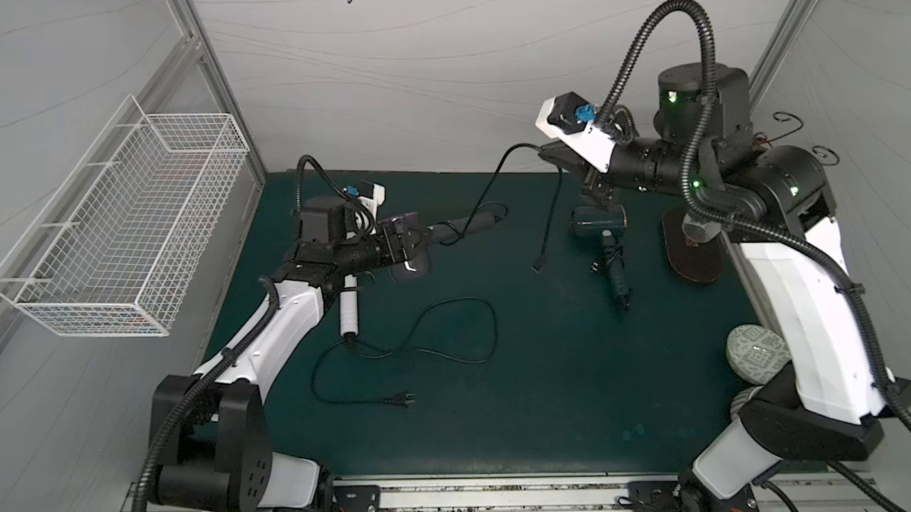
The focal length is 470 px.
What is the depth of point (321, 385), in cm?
89.2
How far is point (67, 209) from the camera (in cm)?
64.0
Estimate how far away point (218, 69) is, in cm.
100.7
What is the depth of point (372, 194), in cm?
78.8
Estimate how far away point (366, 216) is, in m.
0.755
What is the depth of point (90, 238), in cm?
66.4
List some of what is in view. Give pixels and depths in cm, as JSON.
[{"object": "grey dryer black cord", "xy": [626, 362], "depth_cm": 91.7}, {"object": "green hair dryer", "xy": [624, 285], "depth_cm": 99.1}, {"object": "white dryer black cord", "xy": [408, 408], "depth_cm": 85.6}]
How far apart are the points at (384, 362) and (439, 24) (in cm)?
67.7
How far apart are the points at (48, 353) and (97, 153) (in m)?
0.292
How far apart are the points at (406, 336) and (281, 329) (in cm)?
44.5
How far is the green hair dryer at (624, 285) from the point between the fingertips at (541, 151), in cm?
52.1
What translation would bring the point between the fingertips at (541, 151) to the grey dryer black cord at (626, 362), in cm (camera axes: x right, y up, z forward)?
21.8, -36.4, 33.2
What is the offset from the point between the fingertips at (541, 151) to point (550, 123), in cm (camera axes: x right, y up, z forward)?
-1.0, 1.1, -12.0
